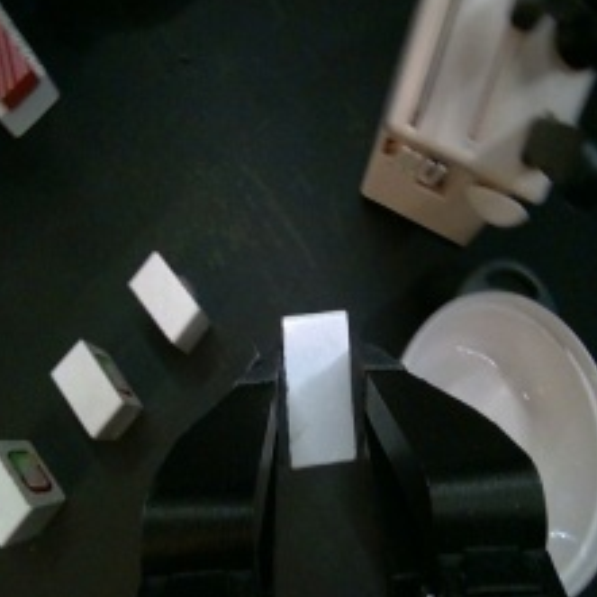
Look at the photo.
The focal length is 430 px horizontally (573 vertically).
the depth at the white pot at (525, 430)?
21.6 cm.
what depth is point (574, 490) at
20.1 cm.
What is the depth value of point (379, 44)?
26.3 cm.
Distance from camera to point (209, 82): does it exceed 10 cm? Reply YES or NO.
YES.
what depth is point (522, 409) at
21.8 cm.
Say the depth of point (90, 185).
25.1 cm.
